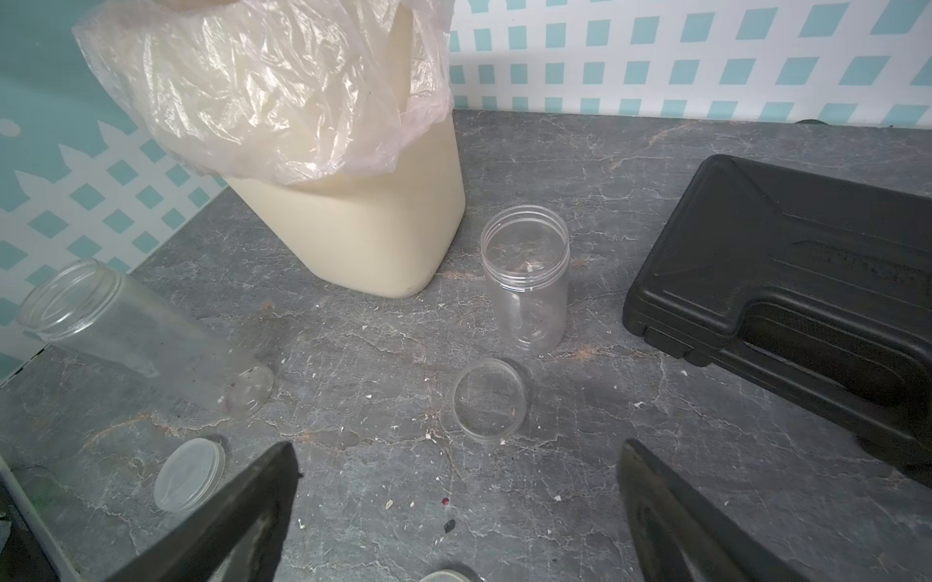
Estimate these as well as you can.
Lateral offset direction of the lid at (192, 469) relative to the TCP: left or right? left
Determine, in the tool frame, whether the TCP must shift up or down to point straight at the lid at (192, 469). down
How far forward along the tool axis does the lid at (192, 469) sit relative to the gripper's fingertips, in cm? 13.2
